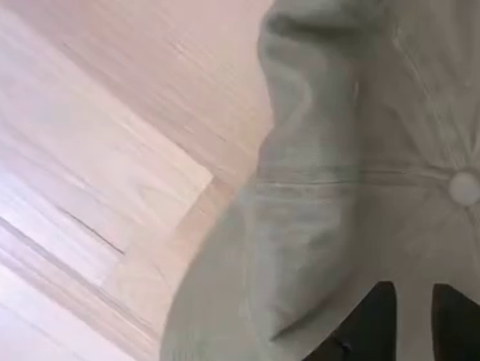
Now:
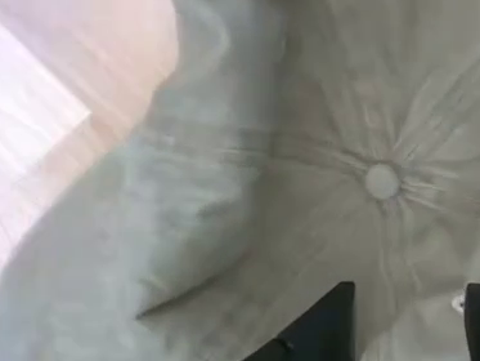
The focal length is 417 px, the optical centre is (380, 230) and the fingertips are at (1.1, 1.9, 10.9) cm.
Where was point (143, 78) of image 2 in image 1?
[249, 141]
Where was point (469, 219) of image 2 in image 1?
out of view
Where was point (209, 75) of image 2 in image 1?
[299, 127]
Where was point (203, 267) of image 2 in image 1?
[318, 290]
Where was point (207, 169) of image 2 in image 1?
[310, 205]
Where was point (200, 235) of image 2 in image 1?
[312, 262]
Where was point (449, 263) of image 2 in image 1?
out of view
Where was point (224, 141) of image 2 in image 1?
[320, 179]
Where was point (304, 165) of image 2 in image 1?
[391, 187]
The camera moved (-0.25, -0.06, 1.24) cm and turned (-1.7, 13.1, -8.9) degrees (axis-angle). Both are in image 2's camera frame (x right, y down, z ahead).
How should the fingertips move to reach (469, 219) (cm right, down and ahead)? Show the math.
In image 1: out of view, so can't triangulate
Depth ≈ 18.0 cm
Right of the camera = (x - centre x) · depth / focal length = (469 - 380) · 18.0 / 417 = 3.8 cm
Down from the camera = (y - centre y) · depth / focal length = (219 - 230) · 18.0 / 417 = -0.5 cm
From the fingertips = (right, down, depth) - fingertips = (3.8, -0.5, 18.0) - (1.1, 1.9, 10.9) = (2.7, -2.4, 7.1) cm
Between the fingers? no
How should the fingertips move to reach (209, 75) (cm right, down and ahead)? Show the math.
In image 1: (299, 127)
Lens distortion: small, but the shift is too small to rely on once the turn is undone
Depth ≈ 12.8 cm
Right of the camera = (x - centre x) · depth / focal length = (209 - 380) · 12.8 / 417 = -5.2 cm
Down from the camera = (y - centre y) · depth / focal length = (75 - 230) · 12.8 / 417 = -4.8 cm
From the fingertips = (right, down, depth) - fingertips = (-5.2, -4.8, 12.8) - (1.1, 1.9, 10.9) = (-6.3, -6.7, 1.9) cm
Between the fingers? no
